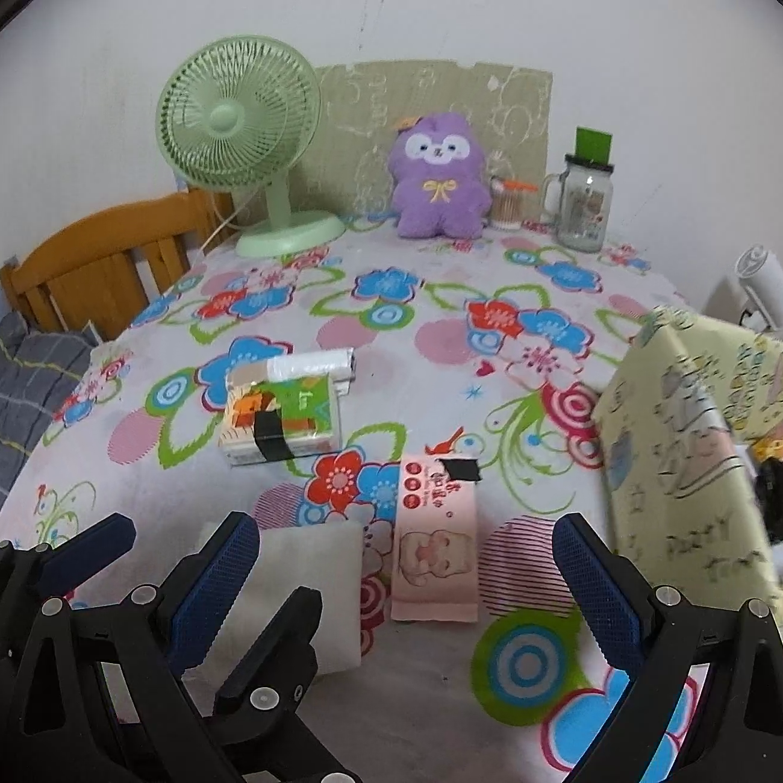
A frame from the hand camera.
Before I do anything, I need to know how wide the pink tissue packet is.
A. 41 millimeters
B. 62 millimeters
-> A. 41 millimeters
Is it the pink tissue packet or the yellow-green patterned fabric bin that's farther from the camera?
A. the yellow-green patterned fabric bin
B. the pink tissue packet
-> B. the pink tissue packet
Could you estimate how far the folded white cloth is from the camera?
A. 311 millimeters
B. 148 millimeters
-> B. 148 millimeters
